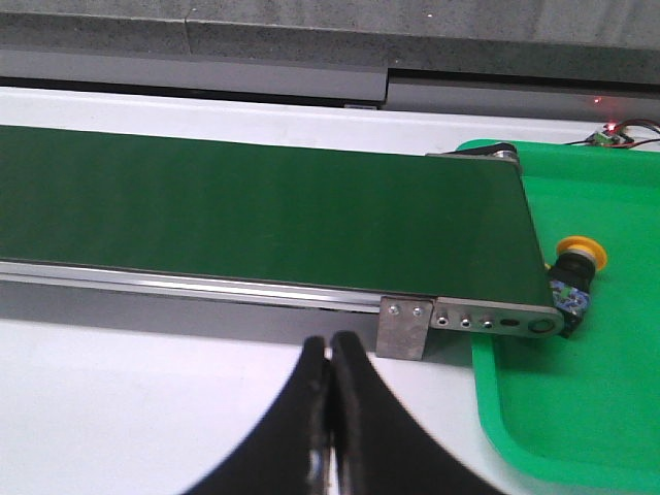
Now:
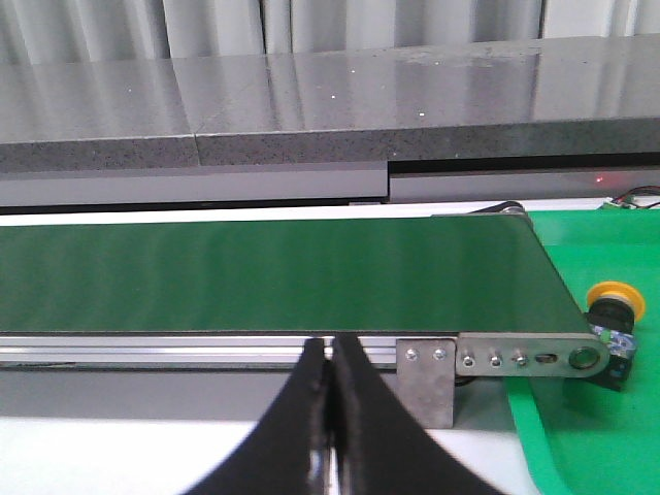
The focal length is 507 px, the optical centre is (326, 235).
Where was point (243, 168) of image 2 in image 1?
[237, 60]
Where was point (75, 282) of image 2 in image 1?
[77, 204]
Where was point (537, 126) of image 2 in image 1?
[546, 47]
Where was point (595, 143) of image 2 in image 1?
[602, 70]
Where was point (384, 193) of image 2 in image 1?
[381, 98]
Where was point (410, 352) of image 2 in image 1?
[393, 308]
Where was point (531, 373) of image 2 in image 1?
[494, 332]
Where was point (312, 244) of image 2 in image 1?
[308, 180]
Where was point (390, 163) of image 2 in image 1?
[390, 70]
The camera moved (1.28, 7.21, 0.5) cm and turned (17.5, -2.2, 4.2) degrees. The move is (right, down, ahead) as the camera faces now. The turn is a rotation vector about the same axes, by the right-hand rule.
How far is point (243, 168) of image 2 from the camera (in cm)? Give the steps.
Match in image 1: (237, 60)
Lens distortion: small
With the camera's turn undone = (237, 60) rotated by (-17.5, 2.2, -4.2) degrees = (255, 228)
Shift in y = 228 - 168 = 60 px
Pixels from centre = 228 - 235 = -7 px
Depth = (focal length · move down - pixels from centre · move ahead) / shift = (507 · 7.21 - (-7) · 0.5) / 60 = (3655.47 - (-3.5)) / 60 = 3658.97 / 60 = 61.0 cm
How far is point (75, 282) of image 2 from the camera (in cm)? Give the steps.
Match in image 1: (77, 204)
Lens distortion: small
With the camera's turn undone = (77, 204) rotated by (-17.5, 2.2, -4.2) degrees = (97, 379)
Shift in y = 379 - 282 = 97 px
Pixels from centre = 379 - 235 = 144 px
Depth = (focal length · move down - pixels from centre · move ahead) / shift = (507 · 7.21 - 144 · 0.5) / 97 = (3655.47 - 72) / 97 = 3583.47 / 97 = 36.9 cm
